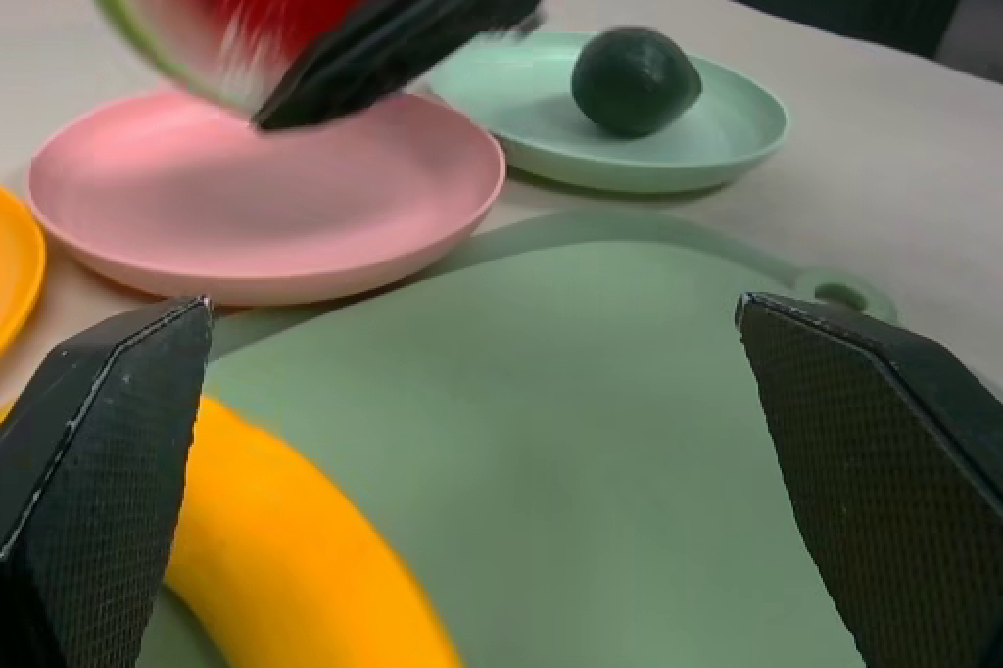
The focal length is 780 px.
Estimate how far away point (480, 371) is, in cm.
24.7
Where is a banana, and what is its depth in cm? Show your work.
Position in the image: (322, 623)
Opposite edges: (214, 640), (379, 534)
Size in pixels = √((379 − 214)² + (640 − 534)²) = 196 px
Actual size ≈ 3.7 cm
Depth = focal length × actual size / size in pixels = 780 × 3.7 / 196 = 14.7 cm
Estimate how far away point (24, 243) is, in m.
0.27
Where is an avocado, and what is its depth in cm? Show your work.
Position in the image: (635, 83)
Opposite edges: (590, 40), (670, 120)
Size in pixels = √((670 − 590)² + (120 − 40)²) = 113 px
Actual size ≈ 5.9 cm
Depth = focal length × actual size / size in pixels = 780 × 5.9 / 113 = 40.7 cm
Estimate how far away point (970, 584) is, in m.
0.06
